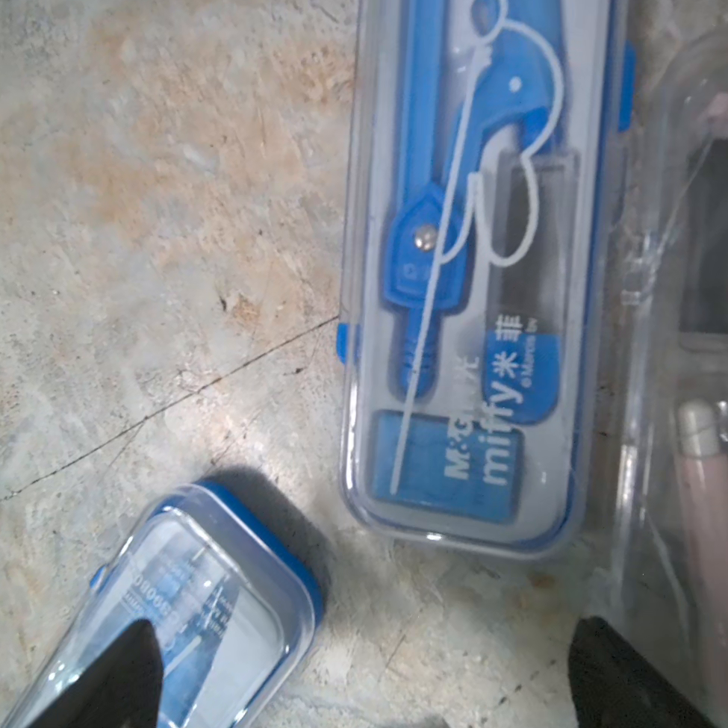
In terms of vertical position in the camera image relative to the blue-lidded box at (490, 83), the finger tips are further down.
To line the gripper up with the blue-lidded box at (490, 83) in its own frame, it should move 2.7 cm right and 9.0 cm up.
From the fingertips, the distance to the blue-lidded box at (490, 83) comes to 11.0 cm.
